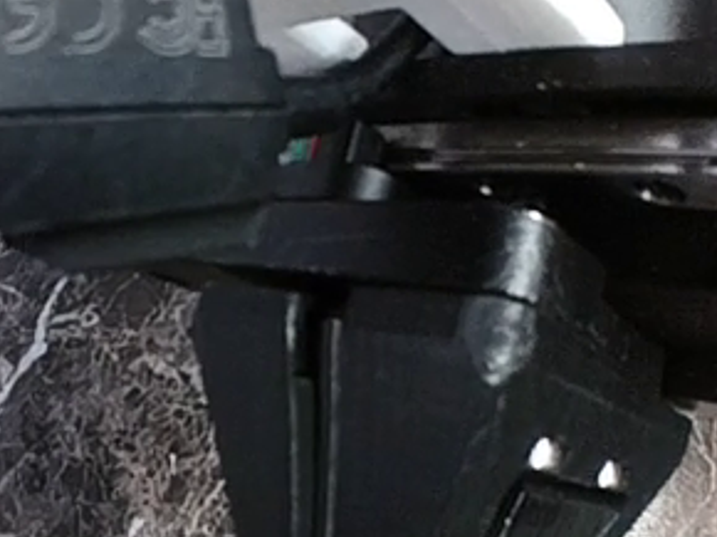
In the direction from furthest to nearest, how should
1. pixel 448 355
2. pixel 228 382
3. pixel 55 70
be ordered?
1. pixel 228 382
2. pixel 448 355
3. pixel 55 70

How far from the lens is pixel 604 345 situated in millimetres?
93

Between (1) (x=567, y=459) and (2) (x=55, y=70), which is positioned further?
(1) (x=567, y=459)

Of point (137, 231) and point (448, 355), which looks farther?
point (448, 355)

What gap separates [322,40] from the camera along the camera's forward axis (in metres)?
0.09

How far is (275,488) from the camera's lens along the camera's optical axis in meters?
0.10

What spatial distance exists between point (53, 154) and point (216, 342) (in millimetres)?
59

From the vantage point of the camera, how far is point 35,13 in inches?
1.73

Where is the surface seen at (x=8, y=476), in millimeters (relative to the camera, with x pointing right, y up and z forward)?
(-137, -81, 306)

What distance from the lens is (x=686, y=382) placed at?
0.357 feet

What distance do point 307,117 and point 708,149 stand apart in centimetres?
4.0

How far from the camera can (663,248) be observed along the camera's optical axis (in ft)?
0.29

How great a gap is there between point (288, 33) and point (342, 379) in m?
0.04

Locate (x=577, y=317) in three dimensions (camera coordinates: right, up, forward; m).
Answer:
(0.023, -0.005, 0.087)

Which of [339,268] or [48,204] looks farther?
[339,268]

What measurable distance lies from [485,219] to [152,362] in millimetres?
277

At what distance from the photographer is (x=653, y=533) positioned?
31.9 cm

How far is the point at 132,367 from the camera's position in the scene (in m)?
0.34

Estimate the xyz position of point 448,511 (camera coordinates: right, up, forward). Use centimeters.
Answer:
(0.9, -2.4, 8.4)

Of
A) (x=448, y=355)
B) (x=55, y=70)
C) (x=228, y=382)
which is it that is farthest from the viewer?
(x=228, y=382)

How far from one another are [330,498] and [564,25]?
0.06 meters

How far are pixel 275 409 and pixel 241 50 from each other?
0.171 feet

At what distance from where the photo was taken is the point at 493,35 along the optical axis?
0.08 metres
